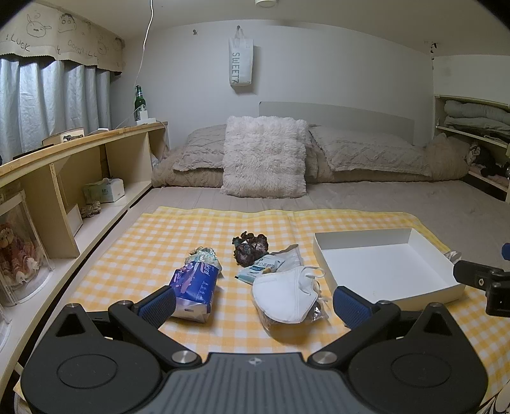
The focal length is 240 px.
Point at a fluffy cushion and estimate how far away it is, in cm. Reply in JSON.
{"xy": [265, 156], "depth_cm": 93.5}
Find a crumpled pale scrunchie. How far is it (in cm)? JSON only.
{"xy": [204, 254], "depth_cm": 50.5}
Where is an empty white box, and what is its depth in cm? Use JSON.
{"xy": [382, 266], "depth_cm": 51.8}
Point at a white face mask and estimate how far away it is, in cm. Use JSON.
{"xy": [285, 294], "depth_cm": 38.4}
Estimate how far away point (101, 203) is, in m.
0.829
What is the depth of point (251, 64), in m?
1.069
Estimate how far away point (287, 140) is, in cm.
93.5
